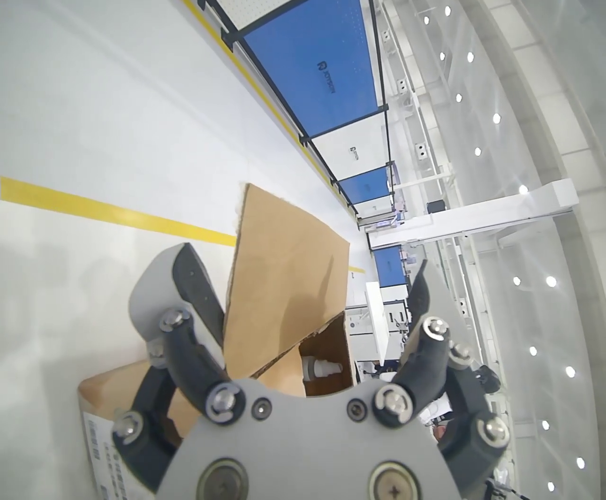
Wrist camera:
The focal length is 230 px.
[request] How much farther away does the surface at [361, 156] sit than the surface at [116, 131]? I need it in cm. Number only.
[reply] 271
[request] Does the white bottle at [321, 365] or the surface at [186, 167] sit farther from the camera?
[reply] surface at [186, 167]
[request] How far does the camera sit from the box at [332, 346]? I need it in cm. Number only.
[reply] 38
